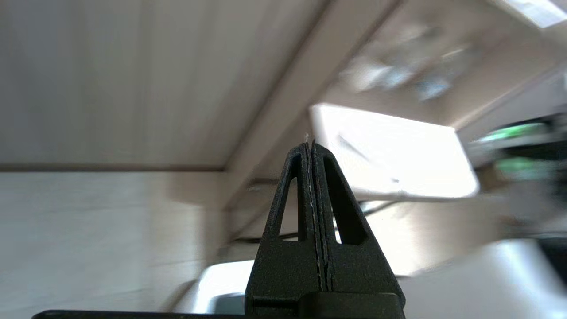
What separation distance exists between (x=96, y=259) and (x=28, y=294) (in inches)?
7.17

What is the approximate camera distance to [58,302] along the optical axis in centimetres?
90.3

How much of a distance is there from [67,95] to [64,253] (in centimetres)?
55.0

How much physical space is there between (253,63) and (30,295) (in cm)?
95.6

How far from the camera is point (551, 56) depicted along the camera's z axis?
2.257 ft

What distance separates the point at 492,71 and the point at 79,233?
136.8 centimetres

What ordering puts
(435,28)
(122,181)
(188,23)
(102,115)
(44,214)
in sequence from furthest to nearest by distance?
1. (122,181)
2. (44,214)
3. (102,115)
4. (435,28)
5. (188,23)

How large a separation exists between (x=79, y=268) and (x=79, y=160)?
14.01 inches

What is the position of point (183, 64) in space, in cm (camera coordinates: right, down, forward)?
(-25.4, -23.8, 72.4)

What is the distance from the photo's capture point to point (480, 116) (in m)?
0.81

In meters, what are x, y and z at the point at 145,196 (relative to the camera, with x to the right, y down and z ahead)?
(-0.551, 0.133, 1.145)

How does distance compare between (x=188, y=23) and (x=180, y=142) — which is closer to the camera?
(x=188, y=23)

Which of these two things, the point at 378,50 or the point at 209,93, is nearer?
the point at 378,50

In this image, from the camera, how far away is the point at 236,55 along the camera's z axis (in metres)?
0.73

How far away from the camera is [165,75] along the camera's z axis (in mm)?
741

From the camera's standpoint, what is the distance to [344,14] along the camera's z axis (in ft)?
1.95

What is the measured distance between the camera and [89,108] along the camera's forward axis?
0.79m

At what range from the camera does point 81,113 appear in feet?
2.61

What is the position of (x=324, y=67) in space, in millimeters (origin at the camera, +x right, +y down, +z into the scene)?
(83, -203, 634)

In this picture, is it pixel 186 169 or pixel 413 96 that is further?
pixel 186 169

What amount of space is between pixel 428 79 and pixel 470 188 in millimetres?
340

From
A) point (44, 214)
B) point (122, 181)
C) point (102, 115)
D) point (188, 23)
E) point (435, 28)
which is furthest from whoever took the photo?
point (122, 181)

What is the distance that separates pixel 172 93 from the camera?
801 mm
